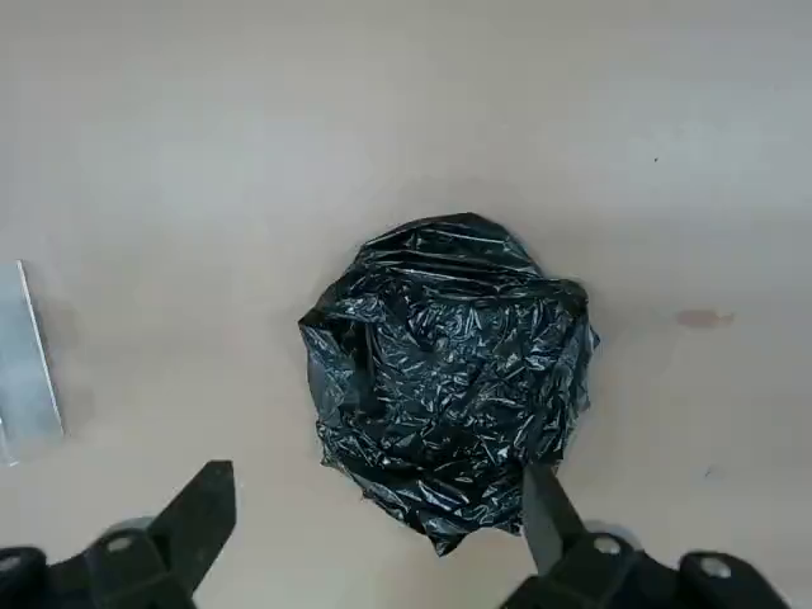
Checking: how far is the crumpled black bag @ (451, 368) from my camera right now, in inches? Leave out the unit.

23.4

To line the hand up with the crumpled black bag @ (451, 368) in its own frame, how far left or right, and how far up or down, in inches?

2.1 right and 2.9 down

